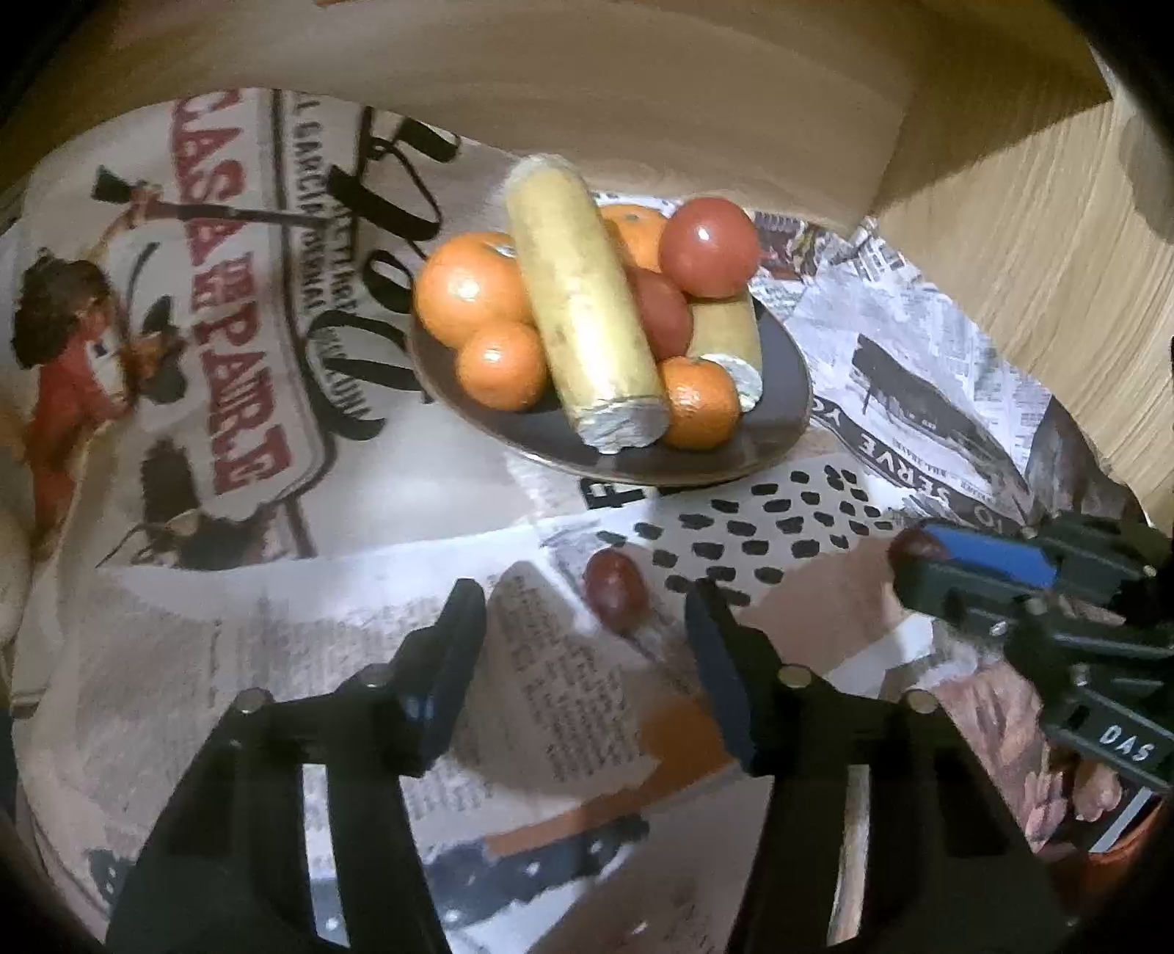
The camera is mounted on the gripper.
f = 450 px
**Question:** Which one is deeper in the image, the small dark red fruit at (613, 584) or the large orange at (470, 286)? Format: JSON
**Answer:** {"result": "large orange"}

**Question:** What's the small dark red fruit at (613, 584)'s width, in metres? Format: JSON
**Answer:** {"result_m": 0.018}

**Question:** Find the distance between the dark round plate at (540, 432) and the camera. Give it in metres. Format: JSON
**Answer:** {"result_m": 0.159}

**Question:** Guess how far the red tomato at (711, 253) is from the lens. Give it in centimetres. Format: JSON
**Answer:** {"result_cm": 16.5}

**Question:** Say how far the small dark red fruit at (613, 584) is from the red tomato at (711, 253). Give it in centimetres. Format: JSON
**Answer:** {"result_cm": 13.5}

